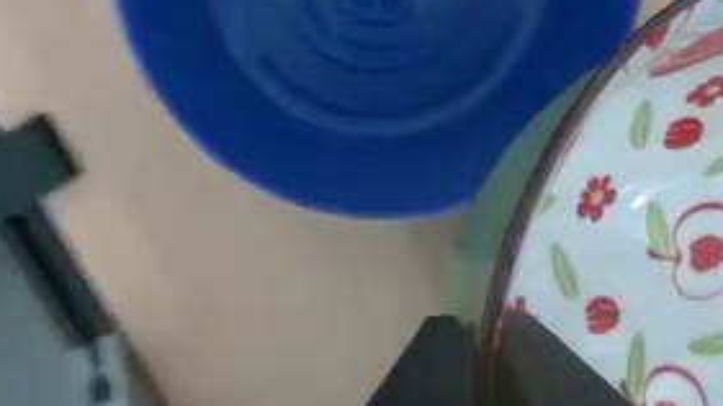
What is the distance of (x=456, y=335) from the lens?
0.096 m

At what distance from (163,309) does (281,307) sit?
4.4 cm

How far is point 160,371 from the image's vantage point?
31.7 cm

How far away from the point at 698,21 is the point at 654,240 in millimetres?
42

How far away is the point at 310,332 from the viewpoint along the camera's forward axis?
1.024 feet

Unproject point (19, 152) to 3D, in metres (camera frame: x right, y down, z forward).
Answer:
(-0.119, -0.018, 0.295)

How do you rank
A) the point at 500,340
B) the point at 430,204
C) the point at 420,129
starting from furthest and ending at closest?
the point at 420,129, the point at 430,204, the point at 500,340

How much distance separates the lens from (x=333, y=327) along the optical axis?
311mm

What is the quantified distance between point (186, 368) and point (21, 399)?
0.981m

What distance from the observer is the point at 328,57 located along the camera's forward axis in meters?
0.233

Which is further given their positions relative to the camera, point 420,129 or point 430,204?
point 420,129

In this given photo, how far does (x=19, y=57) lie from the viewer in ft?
0.965

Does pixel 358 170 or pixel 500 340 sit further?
pixel 358 170

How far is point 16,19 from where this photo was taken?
0.953 ft

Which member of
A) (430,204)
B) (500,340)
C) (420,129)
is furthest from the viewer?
(420,129)

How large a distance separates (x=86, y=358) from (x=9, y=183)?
7.2cm

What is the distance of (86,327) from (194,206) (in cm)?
6.4

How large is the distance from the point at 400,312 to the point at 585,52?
0.136 meters

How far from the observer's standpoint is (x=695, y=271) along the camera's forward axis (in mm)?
148

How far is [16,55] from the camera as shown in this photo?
0.964 feet

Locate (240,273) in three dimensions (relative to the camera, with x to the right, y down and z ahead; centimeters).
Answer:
(-4.4, 2.6, 30.8)

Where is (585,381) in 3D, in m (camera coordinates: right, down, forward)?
(0.023, 0.018, 0.083)
